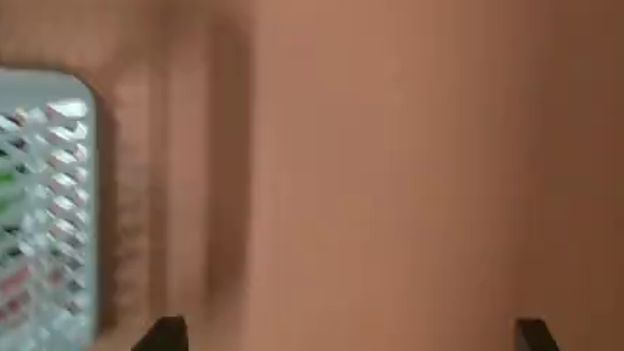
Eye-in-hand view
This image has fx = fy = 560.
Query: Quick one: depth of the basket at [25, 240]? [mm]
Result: roughly 353 millimetres
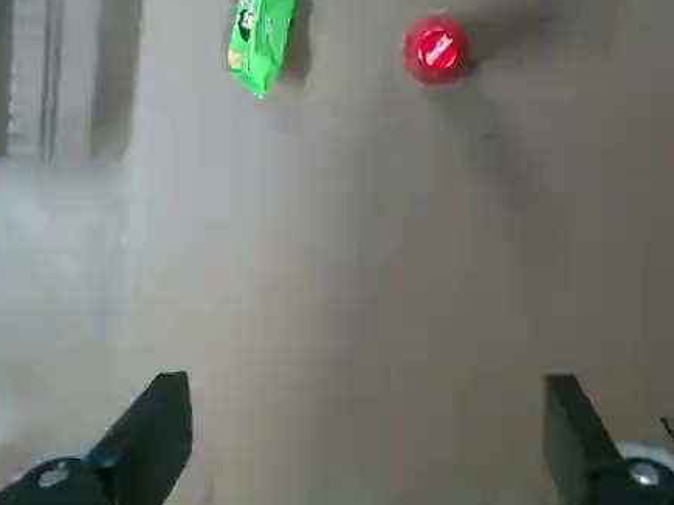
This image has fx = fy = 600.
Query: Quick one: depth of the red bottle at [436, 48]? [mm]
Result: roughly 376 millimetres
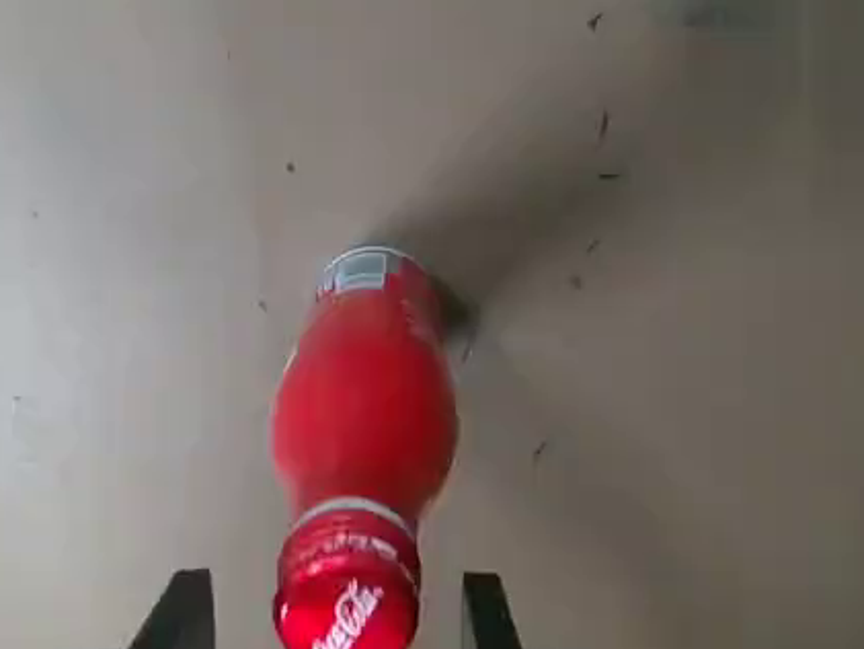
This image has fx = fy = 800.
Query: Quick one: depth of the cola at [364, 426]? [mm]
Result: roughly 186 millimetres
